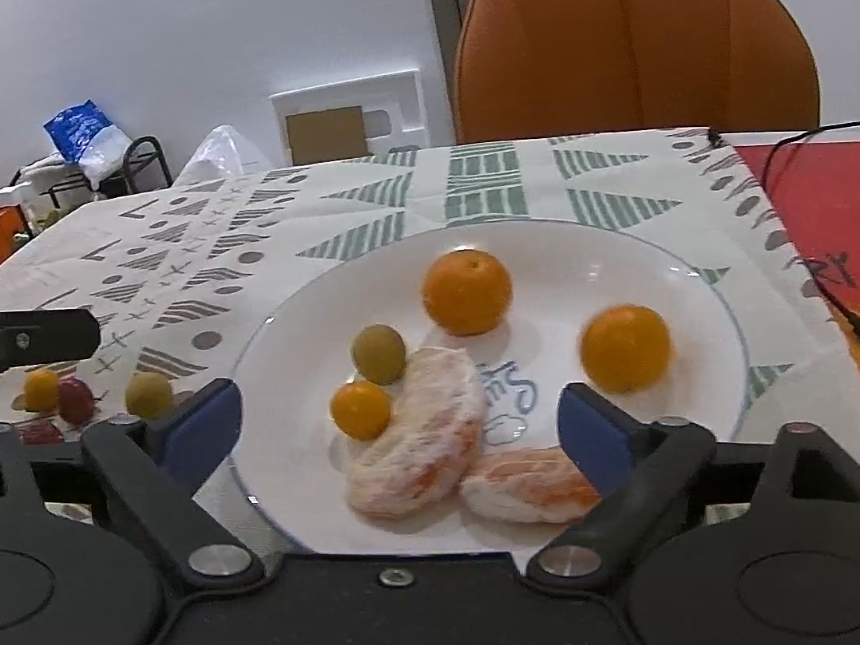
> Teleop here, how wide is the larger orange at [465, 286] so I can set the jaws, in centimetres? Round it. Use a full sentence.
The true width of the larger orange at [465, 286] is 4 centimetres.
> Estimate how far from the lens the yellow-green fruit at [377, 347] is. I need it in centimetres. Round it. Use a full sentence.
The yellow-green fruit at [377, 347] has a depth from the camera of 26 centimetres.
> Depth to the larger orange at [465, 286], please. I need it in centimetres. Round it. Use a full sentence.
The distance between the lens and the larger orange at [465, 286] is 27 centimetres.
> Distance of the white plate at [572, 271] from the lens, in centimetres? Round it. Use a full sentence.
Looking through the camera, the white plate at [572, 271] is about 28 centimetres away.
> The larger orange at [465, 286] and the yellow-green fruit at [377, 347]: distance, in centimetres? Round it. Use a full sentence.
As the crow flies, the larger orange at [465, 286] to the yellow-green fruit at [377, 347] is 5 centimetres.
